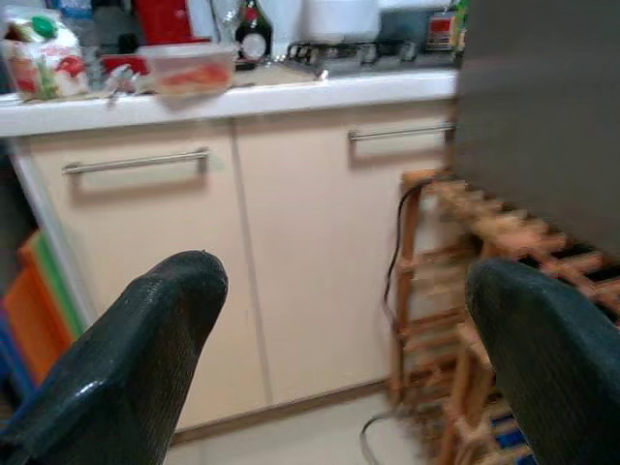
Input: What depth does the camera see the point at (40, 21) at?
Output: Approx. 52 centimetres.
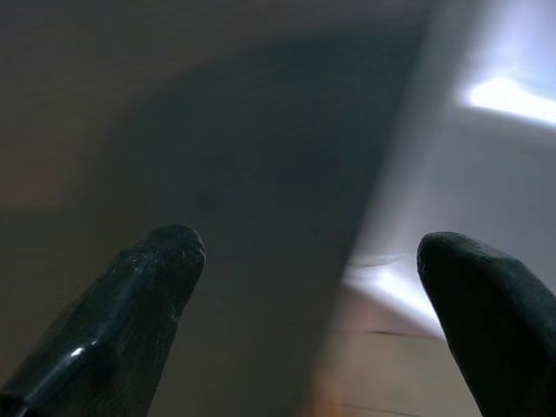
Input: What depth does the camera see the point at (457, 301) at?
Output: Approx. 8 centimetres.
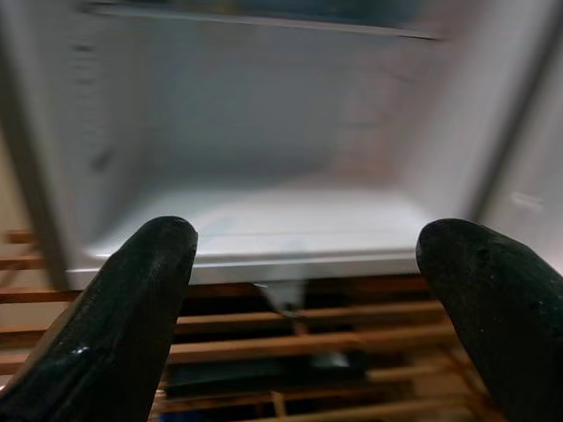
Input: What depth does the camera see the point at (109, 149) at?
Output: Approx. 33 centimetres.
